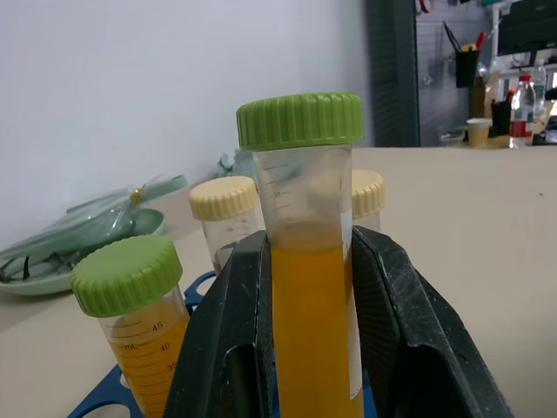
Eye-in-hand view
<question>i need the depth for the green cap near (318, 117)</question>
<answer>76 millimetres</answer>
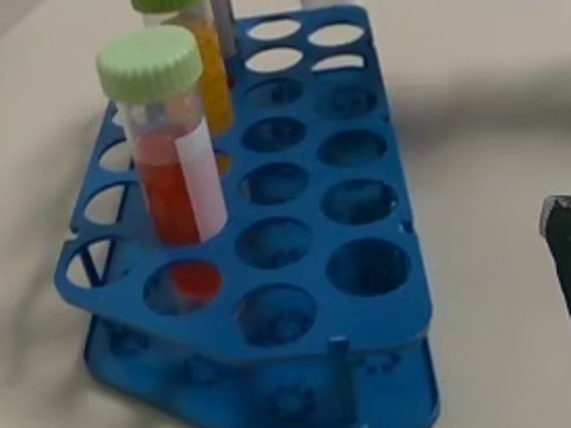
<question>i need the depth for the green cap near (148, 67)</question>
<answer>259 millimetres</answer>
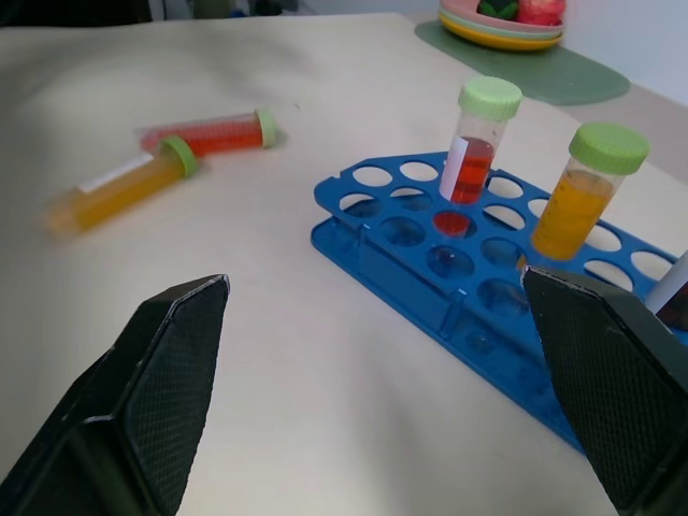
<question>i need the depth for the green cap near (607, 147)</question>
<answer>204 millimetres</answer>
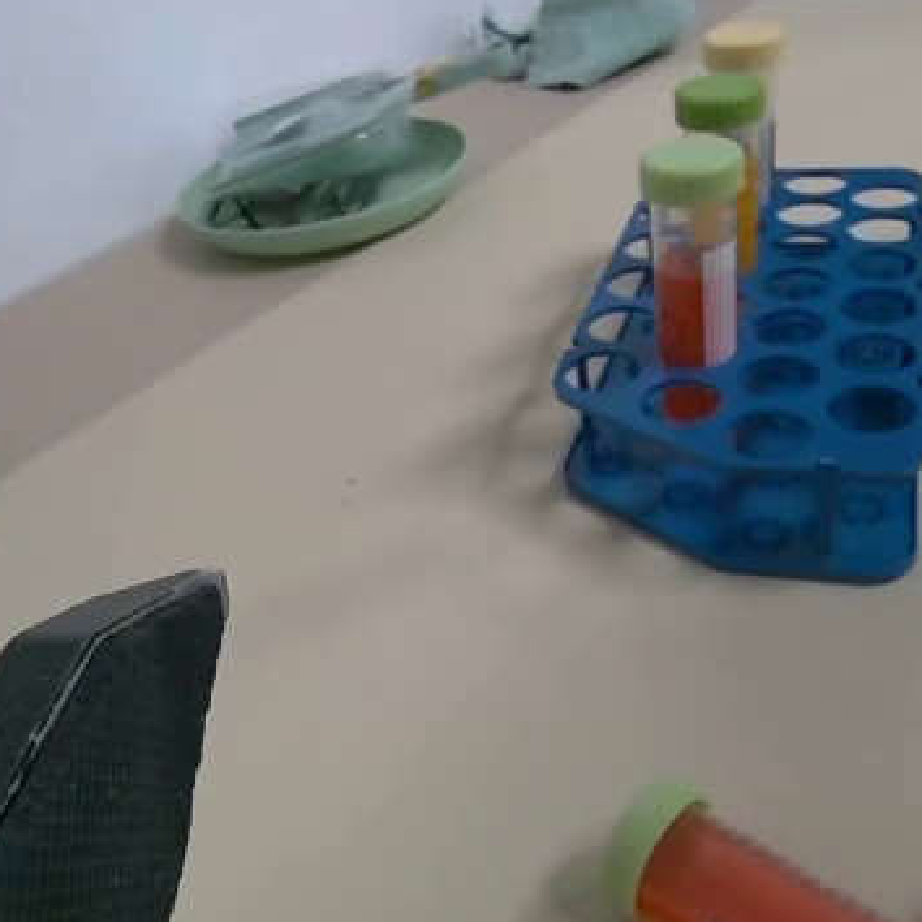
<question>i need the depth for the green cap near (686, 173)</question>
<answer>324 millimetres</answer>
